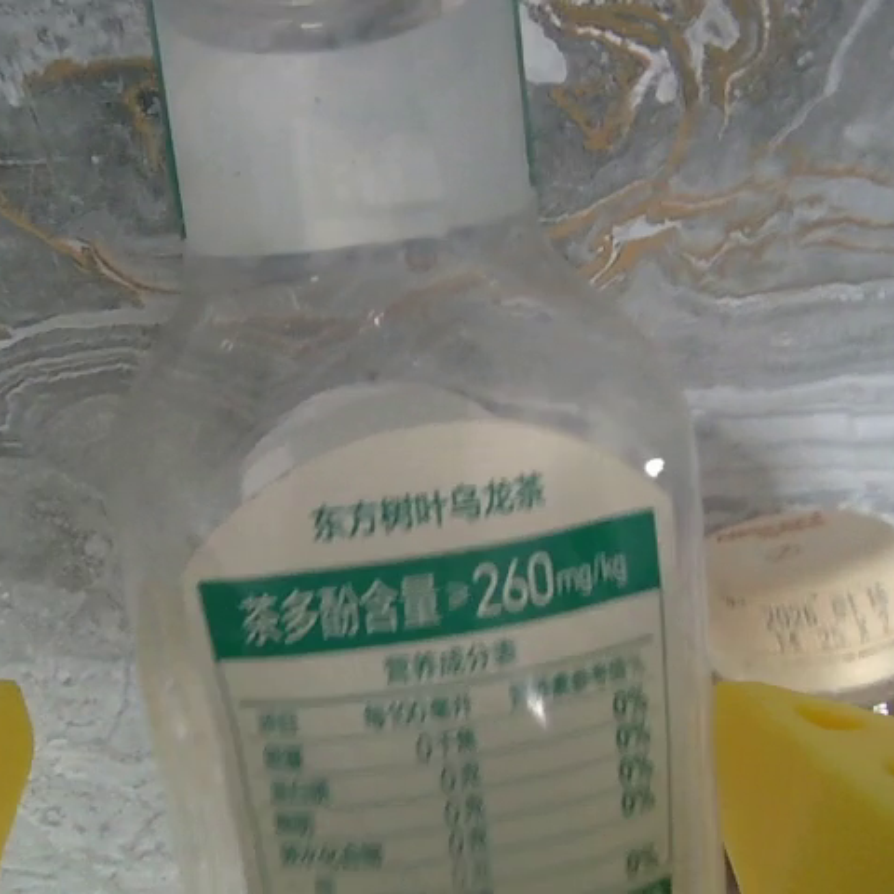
From the camera's viewpoint, on which side of the green-label bottle located at 419,466 is the beige cap located at 820,596 located: right or left?
=> right
Would `dist(the beige cap located at 820,596) > dist(the green-label bottle located at 419,466)` evaluate to true, with dist measured from the camera?
=> yes
When painting this scene from back to front, would the beige cap located at 820,596 be painted before the green-label bottle located at 419,466?
=> yes
If every pixel's x is replaced by image width minus x, does the green-label bottle located at 419,466 then sit to the right or left of the beige cap located at 820,596?
=> right
